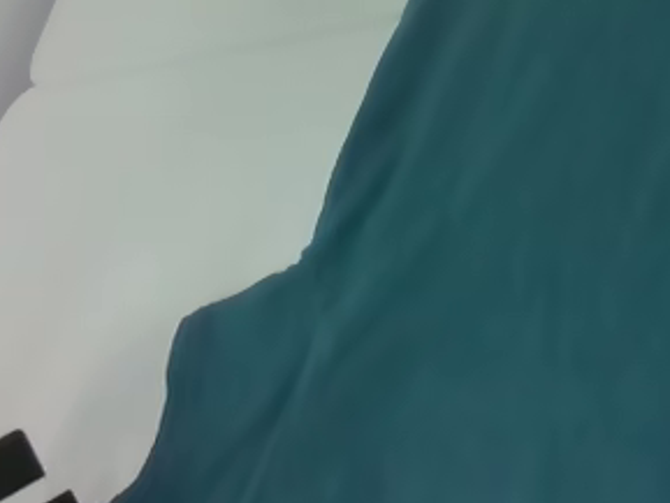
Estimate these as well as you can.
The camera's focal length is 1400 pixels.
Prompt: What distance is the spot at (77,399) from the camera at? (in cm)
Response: 64.7

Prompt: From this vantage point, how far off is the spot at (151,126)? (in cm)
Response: 70.5

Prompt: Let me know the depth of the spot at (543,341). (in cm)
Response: 43.6

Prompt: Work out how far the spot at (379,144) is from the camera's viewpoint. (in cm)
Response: 54.0

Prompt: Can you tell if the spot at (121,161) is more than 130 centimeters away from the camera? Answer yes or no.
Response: No

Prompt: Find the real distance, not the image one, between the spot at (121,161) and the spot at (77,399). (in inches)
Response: 5.1

